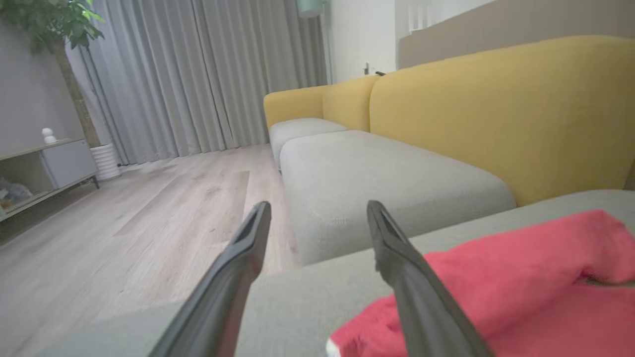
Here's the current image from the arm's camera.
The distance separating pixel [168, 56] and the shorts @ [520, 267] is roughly 3.8 metres.
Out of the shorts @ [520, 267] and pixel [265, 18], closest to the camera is the shorts @ [520, 267].
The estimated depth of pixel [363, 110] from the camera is 1.6 metres.
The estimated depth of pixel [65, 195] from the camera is 2.2 metres.
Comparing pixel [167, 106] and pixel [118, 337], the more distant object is pixel [167, 106].
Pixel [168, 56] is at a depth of 2.9 metres.
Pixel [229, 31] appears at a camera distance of 3.0 metres.
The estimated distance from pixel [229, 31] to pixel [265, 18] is 0.5 metres.
